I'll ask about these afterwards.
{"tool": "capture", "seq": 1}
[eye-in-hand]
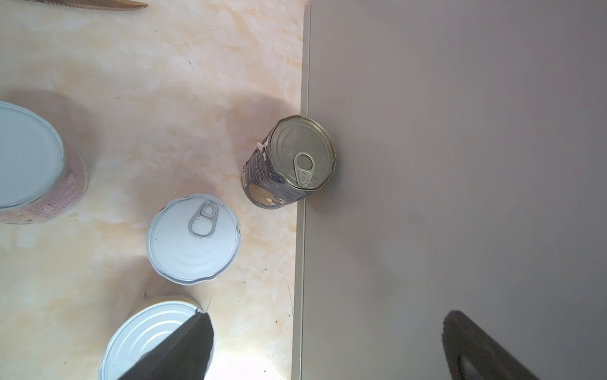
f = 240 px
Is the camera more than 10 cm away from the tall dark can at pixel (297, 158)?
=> Yes.
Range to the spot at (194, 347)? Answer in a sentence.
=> The spot at (194, 347) has a depth from the camera of 9.0 cm.
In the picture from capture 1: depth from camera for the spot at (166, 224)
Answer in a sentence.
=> The image puts the spot at (166, 224) at a depth of 21.9 cm.
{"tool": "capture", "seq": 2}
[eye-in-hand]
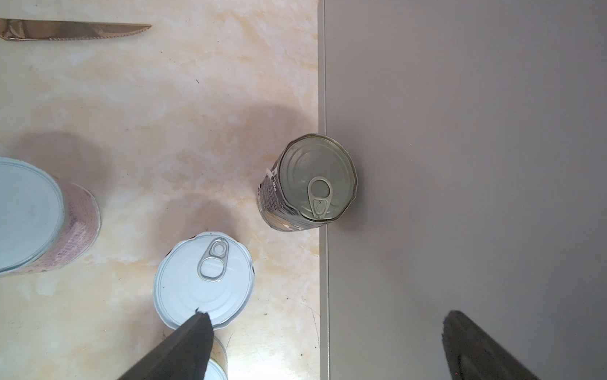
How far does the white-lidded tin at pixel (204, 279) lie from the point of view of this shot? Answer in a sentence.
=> The white-lidded tin at pixel (204, 279) appears at a camera distance of 20.6 cm.
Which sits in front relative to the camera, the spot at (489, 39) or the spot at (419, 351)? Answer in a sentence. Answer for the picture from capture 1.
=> Between the spot at (489, 39) and the spot at (419, 351), the one closer to the camera is the spot at (489, 39).
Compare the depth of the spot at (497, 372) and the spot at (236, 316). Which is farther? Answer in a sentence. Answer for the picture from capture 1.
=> Of the spot at (497, 372) and the spot at (236, 316), the one with the larger depth is the spot at (236, 316).
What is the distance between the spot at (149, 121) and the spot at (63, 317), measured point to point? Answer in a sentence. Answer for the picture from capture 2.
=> The real-world distance between the spot at (149, 121) and the spot at (63, 317) is approximately 17.9 cm.
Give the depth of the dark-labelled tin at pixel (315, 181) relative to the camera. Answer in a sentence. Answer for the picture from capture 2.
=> The range from the camera to the dark-labelled tin at pixel (315, 181) is 20.6 cm.
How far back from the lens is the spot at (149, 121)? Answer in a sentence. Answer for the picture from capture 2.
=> The depth at the spot at (149, 121) is 27.4 cm.
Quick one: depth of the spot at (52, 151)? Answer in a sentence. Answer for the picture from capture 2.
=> The spot at (52, 151) lies at roughly 24.4 cm from the camera.
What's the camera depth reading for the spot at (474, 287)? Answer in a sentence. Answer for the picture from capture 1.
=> Measured from the camera, the spot at (474, 287) is 13.7 cm away.
